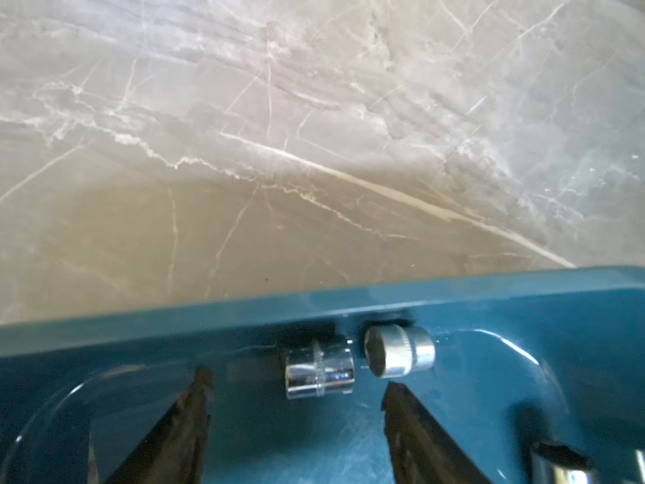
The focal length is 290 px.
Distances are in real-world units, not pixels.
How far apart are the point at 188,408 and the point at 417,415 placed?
64mm

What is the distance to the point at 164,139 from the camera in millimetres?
125

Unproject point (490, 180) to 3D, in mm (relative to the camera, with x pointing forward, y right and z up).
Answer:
(156, 84, 29)

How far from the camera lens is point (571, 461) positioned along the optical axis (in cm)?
12.3

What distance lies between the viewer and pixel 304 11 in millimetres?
155

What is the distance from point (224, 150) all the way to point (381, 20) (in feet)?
0.376

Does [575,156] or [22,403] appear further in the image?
[575,156]

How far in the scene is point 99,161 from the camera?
0.117m

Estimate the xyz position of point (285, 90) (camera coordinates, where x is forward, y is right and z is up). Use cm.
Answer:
(14.2, -1.9, 7.1)

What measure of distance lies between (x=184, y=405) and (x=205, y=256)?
0.183 feet

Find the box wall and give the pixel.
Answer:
[145,335]

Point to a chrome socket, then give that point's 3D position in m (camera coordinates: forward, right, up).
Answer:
(317, 373), at (0.105, -0.002, -0.044)

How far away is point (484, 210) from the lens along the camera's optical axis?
6.00 inches

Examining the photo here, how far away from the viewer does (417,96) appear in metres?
0.157

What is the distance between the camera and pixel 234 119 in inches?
5.25

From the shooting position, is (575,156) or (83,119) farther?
(575,156)

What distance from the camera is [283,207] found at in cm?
13.0

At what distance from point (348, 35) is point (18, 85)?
6.37 inches

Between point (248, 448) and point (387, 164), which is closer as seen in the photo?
point (248, 448)
